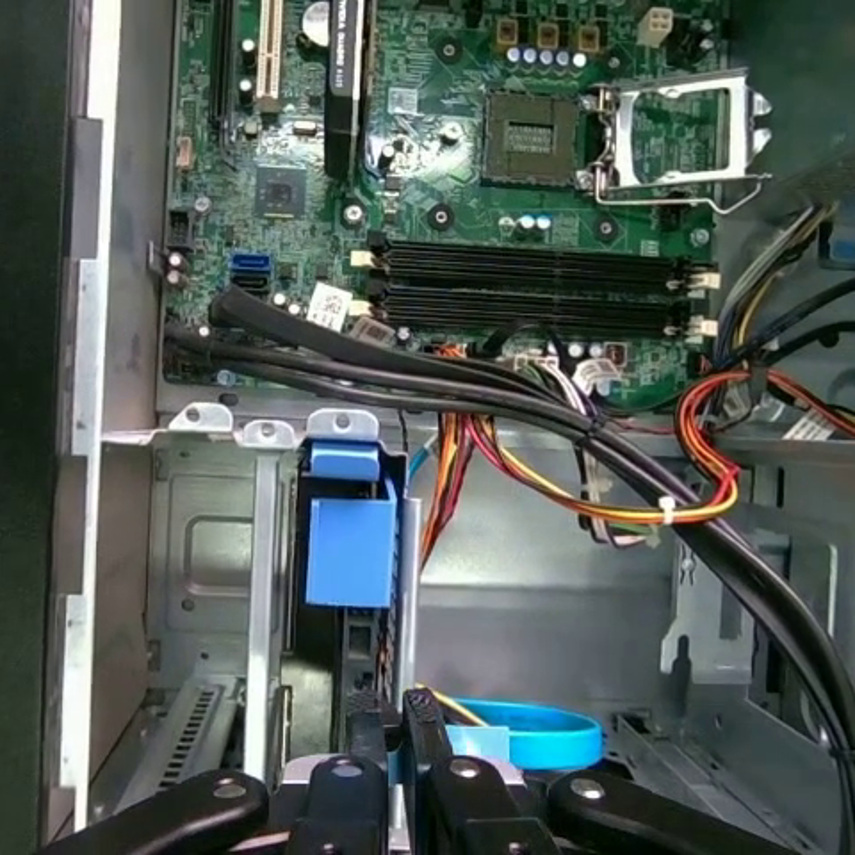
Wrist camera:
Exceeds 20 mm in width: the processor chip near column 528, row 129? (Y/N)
Y
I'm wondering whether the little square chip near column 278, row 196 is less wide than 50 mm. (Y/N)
Y
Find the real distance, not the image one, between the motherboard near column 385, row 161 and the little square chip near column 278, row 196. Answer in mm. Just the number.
49
